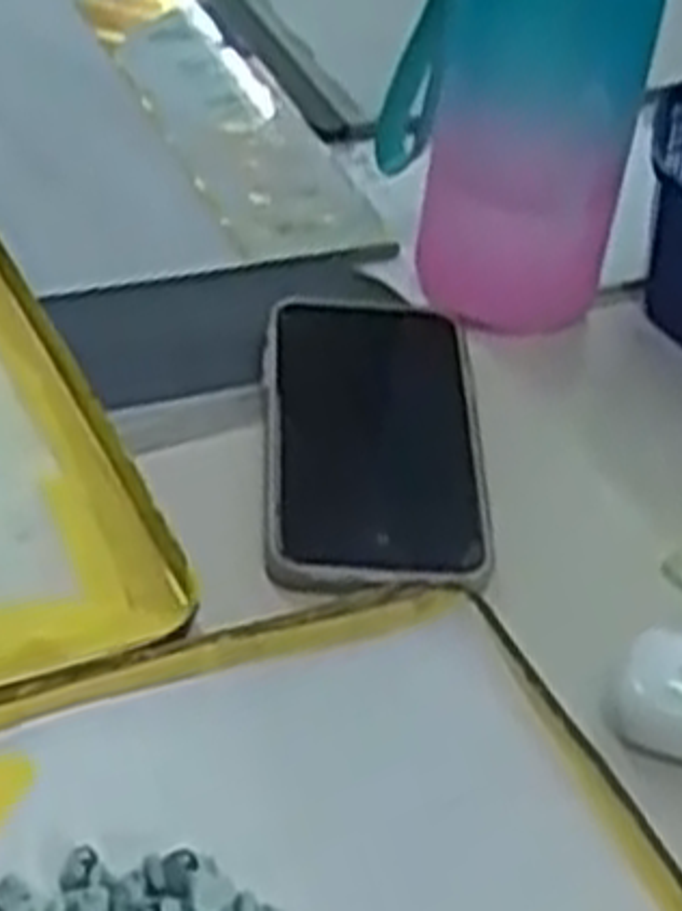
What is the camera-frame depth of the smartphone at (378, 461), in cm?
62.5
